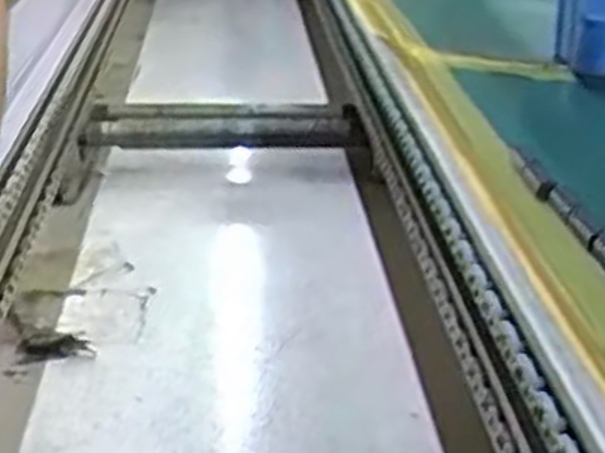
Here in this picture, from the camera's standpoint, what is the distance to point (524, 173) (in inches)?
13.73

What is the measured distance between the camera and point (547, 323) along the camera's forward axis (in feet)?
0.889

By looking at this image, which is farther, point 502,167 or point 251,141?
point 251,141

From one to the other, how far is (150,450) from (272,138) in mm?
338

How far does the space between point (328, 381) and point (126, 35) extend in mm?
695

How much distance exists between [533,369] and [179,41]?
1.039 m

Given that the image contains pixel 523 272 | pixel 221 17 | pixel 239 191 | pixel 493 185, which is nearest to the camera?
pixel 523 272

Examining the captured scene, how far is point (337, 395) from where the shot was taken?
0.435 meters

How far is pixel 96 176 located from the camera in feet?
2.264

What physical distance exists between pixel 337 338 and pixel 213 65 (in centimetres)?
79.2

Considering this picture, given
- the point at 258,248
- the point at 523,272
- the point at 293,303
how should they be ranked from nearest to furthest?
the point at 523,272
the point at 293,303
the point at 258,248

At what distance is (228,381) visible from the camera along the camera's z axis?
447mm

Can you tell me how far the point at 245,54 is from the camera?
1.184m

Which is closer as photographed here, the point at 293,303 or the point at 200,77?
the point at 293,303

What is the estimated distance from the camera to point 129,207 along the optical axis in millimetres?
655

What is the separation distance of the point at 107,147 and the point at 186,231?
99 mm

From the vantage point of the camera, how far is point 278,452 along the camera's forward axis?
1.312 ft

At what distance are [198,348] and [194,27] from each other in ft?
2.661

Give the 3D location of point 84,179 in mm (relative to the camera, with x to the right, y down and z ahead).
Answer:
(-147, -32, 681)

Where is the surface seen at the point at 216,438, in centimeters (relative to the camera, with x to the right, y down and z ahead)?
(-3.5, 8.8, 40.6)

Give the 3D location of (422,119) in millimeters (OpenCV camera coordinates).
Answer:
(54, -48, 444)

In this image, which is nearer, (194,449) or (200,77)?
(194,449)

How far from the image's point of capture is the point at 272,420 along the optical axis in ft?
1.378
